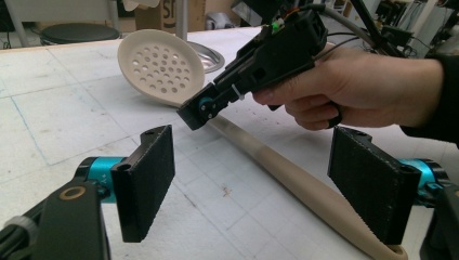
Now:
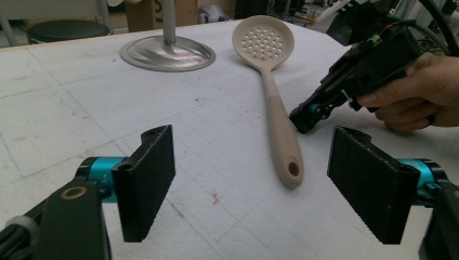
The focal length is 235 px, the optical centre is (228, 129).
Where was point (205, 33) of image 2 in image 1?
[213, 38]
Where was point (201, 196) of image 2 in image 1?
[212, 189]
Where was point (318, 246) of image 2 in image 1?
[321, 237]
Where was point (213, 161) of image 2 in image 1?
[223, 158]
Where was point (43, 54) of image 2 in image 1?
[62, 55]
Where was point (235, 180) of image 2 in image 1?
[243, 175]
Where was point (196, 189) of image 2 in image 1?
[207, 182]
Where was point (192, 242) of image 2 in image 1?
[204, 228]
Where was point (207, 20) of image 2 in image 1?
[213, 26]
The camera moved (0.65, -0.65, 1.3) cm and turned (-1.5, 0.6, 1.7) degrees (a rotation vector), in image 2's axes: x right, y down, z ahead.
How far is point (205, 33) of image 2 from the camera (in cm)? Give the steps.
Match in image 1: (213, 38)
Lens distortion: small
Without the rotation = (213, 38) rotated by (1.5, -0.6, -1.7) degrees = (208, 31)
Shift in x = 208 - 205 = 3 px, too small to triangulate
Depth by eye ≈ 50.5 cm
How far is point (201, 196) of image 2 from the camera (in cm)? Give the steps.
Match in image 1: (212, 189)
Lens distortion: small
Without the rotation = (212, 189) rotated by (1.5, -0.6, -1.7) degrees = (211, 183)
Shift in y = 183 - 196 = -13 px
Pixels from centre = 183 - 129 = 54 px
Depth = (focal length × move down - pixels from centre × move ahead) / shift = (235 × (-0.65) - 54 × 1.3) / (-13) = (-152.75 - 70.2) / (-13) = -222.95 / (-13) = 17.1 cm
